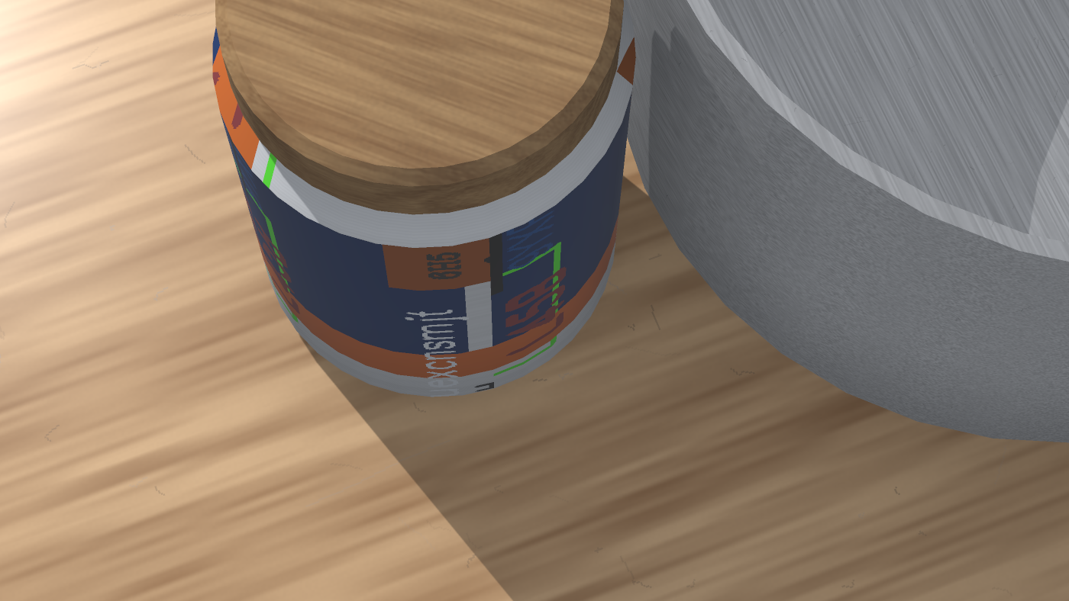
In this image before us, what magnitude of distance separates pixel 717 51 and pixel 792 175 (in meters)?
0.02

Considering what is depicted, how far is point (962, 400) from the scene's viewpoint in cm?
40.9

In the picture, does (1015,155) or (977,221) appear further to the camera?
(1015,155)

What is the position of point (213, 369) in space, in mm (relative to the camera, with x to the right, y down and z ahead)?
(-61, 13, 430)

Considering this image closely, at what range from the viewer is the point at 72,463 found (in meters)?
0.42

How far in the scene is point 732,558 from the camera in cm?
41.8

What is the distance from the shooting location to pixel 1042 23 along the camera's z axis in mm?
451

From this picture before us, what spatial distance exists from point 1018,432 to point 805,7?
9.6 centimetres

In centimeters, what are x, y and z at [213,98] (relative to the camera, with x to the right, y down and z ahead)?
(-6.4, -4.0, 44.9)

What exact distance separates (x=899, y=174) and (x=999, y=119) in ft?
0.08

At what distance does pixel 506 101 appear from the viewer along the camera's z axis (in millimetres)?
337

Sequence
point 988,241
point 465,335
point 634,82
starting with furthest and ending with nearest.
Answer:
point 634,82 → point 465,335 → point 988,241

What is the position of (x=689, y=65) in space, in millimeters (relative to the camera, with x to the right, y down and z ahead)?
(25, -38, 367)

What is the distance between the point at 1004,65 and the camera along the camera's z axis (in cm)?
44.8

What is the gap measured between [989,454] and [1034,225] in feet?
0.15

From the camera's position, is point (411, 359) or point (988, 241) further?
point (411, 359)

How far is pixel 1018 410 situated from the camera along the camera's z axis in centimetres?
40.7

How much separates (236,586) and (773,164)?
13.1 centimetres

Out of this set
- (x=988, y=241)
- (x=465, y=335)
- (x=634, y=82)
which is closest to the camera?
(x=988, y=241)

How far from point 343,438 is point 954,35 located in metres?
0.15

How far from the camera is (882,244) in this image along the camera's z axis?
358mm

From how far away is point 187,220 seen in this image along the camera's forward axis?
440mm

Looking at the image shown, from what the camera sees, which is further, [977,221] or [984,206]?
[984,206]
